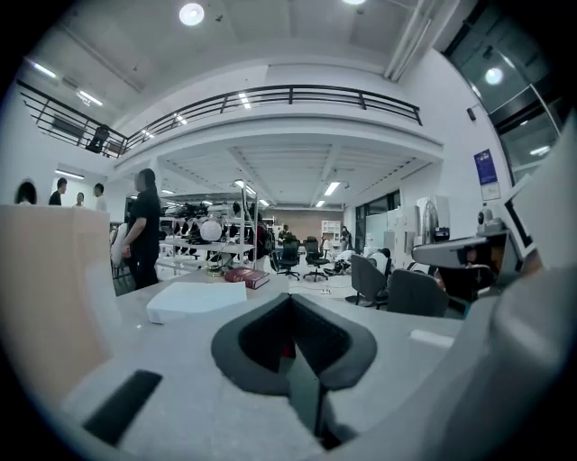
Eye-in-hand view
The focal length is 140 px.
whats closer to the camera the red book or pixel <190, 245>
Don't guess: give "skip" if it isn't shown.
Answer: The red book is closer to the camera.
